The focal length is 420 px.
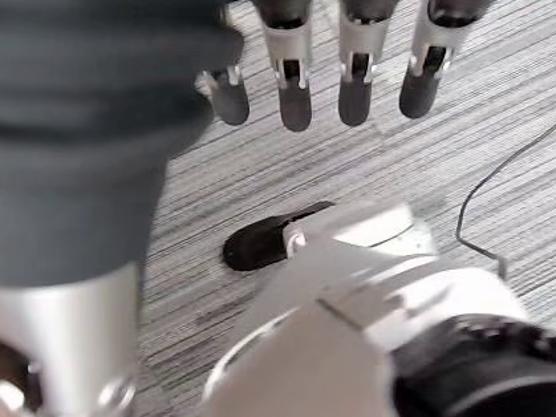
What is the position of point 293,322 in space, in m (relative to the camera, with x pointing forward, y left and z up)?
(0.158, -0.006, -0.044)

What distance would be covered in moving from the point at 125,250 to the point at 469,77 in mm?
617

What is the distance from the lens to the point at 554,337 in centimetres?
11.6

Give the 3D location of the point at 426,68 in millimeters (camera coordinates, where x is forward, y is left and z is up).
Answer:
(158, -55, 51)

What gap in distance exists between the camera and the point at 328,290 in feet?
0.589

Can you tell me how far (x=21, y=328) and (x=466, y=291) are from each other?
14.1 cm

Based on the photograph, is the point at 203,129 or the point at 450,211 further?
the point at 450,211

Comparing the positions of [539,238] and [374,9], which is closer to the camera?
[374,9]

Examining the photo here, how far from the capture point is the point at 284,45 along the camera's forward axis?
0.516 feet

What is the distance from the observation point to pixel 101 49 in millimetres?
49

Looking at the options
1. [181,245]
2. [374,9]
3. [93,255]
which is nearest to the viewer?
[93,255]

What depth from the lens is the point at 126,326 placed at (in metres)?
0.070

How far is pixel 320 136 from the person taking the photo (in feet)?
1.852

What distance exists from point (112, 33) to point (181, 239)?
1.691 ft

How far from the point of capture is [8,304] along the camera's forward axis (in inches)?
2.35

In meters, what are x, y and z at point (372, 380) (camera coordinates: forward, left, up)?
(0.117, -0.027, -0.049)

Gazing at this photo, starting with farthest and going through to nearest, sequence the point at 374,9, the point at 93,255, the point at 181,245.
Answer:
the point at 181,245 > the point at 374,9 > the point at 93,255

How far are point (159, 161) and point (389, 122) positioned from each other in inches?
21.57

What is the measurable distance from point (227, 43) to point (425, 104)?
0.138 metres

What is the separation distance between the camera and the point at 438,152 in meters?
0.578

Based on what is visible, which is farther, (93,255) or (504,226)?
(504,226)

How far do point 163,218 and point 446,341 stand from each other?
0.470m

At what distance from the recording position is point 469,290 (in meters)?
0.153
